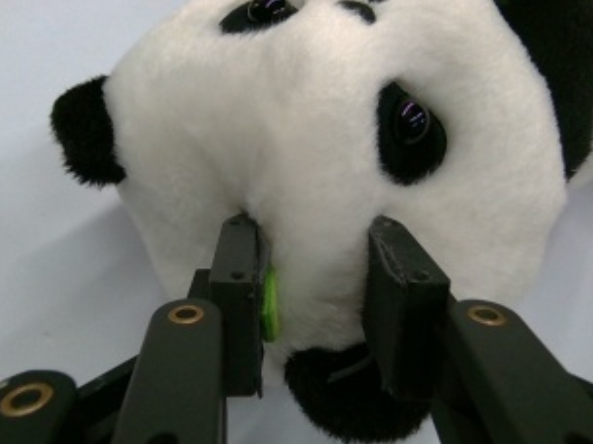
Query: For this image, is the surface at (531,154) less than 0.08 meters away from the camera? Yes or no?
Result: No.
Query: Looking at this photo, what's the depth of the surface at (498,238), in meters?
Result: Roughly 0.125 meters.
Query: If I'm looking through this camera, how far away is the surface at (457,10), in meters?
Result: Roughly 0.114 meters.
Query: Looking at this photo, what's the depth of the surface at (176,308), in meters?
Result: Roughly 0.070 meters.
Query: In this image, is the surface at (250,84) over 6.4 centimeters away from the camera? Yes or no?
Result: Yes.
